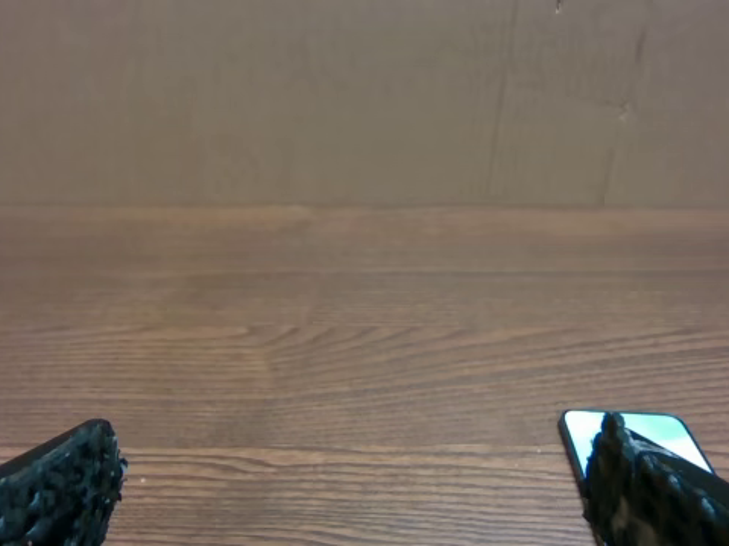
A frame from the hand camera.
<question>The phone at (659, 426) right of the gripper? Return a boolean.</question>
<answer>True</answer>
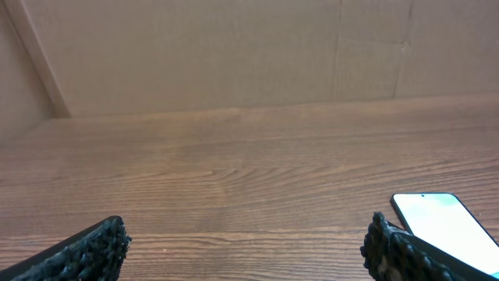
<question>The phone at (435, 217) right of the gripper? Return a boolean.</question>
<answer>True</answer>
